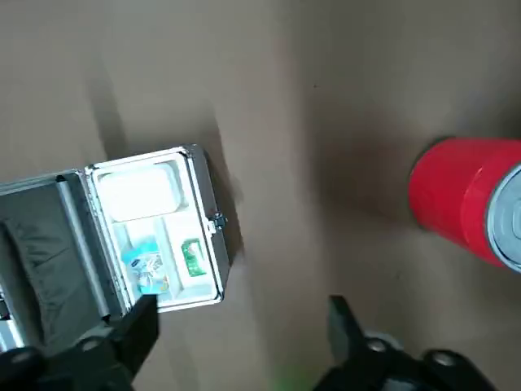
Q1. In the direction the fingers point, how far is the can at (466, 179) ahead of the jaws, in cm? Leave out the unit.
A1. 29.8

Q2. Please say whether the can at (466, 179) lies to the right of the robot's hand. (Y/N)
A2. Y

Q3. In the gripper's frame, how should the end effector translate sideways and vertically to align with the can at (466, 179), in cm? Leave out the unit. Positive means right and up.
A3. [29.1, 4.3]

